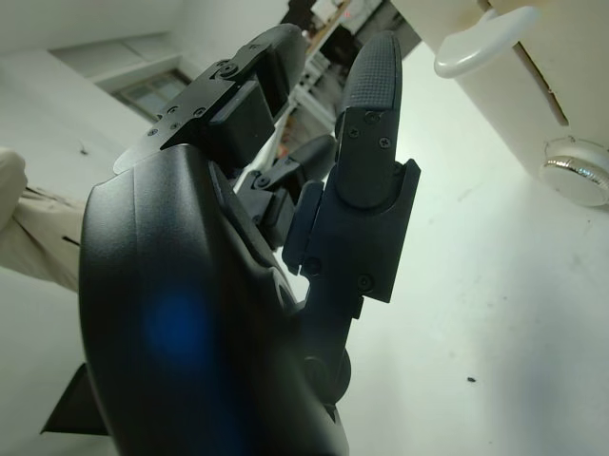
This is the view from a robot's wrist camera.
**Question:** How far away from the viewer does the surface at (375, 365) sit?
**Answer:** It's roughly 20.3 cm from the lens.

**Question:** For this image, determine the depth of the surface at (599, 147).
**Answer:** It's 10.5 cm away.

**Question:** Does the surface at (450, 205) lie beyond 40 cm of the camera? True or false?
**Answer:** false

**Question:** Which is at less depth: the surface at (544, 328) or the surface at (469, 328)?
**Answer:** The surface at (544, 328) is nearer.

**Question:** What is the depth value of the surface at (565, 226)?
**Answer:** Approximately 14.7 cm.

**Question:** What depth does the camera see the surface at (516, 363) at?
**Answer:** Maybe 13.3 cm.

